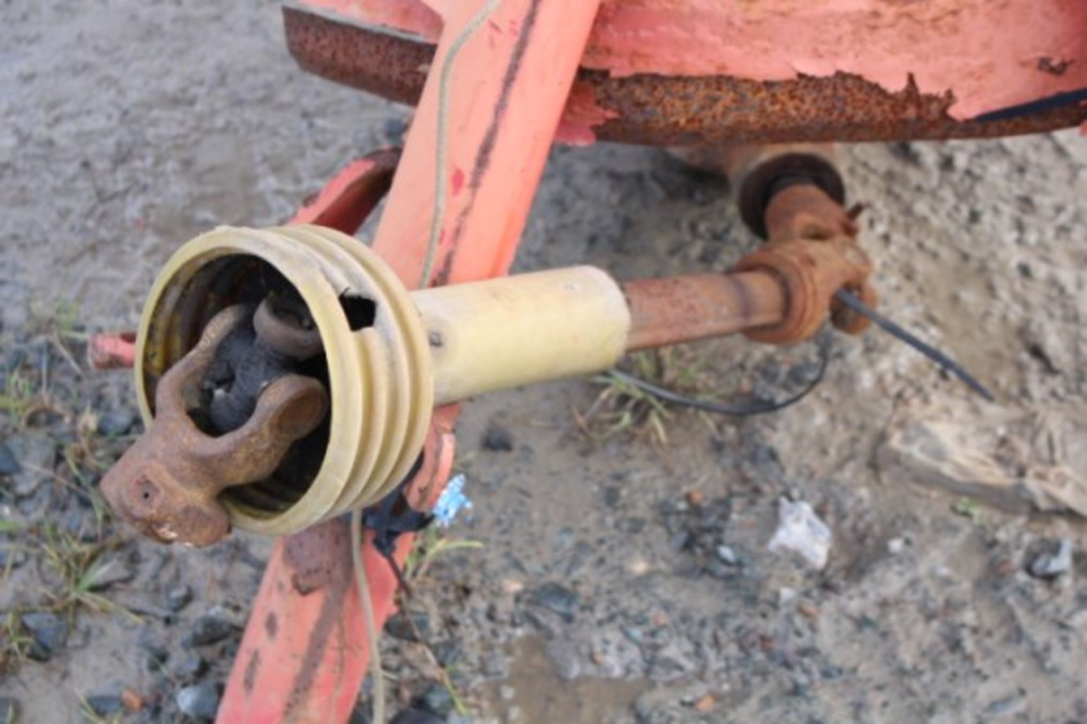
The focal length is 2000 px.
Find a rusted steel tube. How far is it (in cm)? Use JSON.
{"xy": [700, 306], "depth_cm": 183.2}
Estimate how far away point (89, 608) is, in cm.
189.9
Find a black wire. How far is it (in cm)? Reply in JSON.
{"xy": [733, 406], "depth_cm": 213.7}
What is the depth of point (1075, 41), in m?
1.79
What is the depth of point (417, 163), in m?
1.65
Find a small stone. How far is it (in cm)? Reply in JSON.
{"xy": [801, 533], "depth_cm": 203.9}
